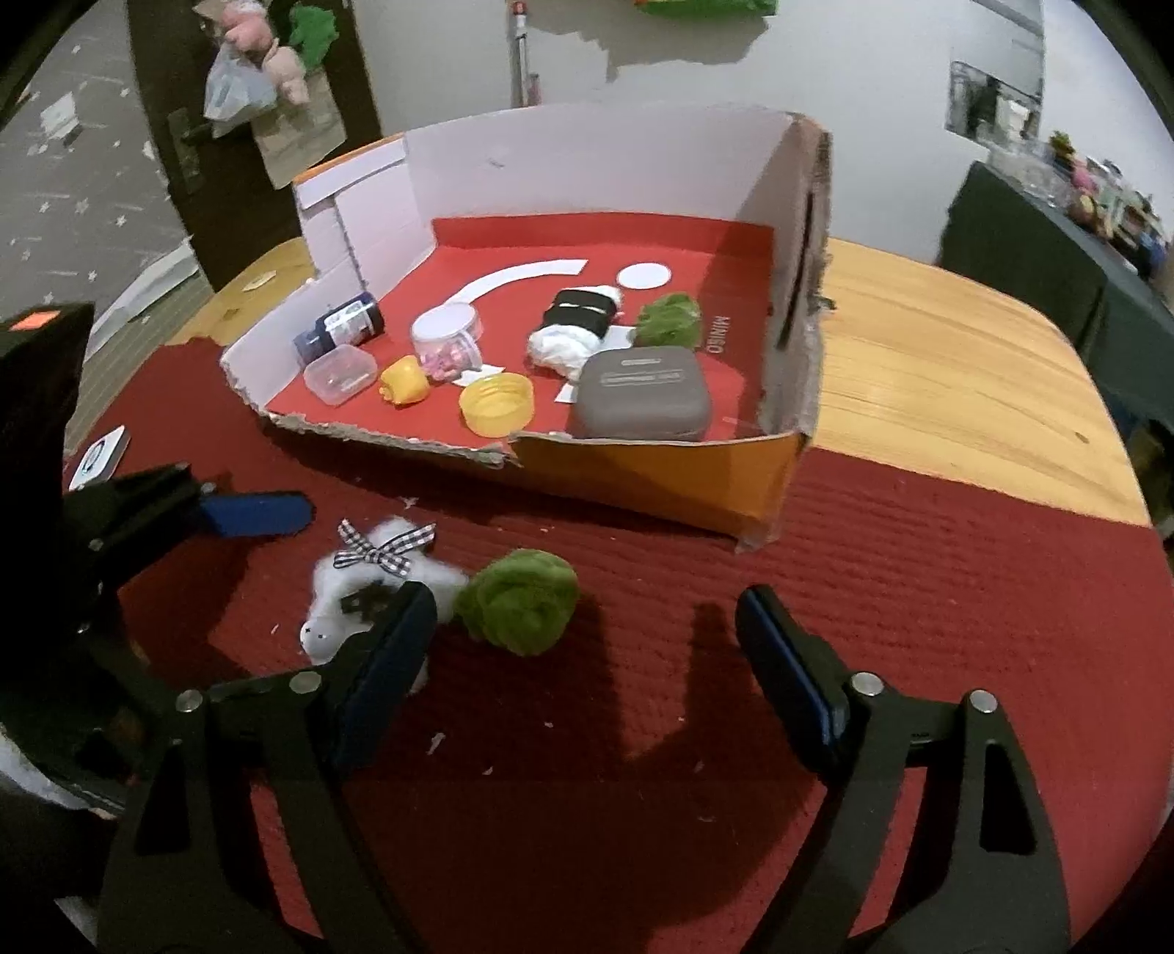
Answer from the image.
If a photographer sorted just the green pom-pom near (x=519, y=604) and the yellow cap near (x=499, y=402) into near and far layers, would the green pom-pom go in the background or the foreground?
The foreground
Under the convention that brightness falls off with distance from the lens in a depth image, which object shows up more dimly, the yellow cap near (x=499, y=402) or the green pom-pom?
The yellow cap
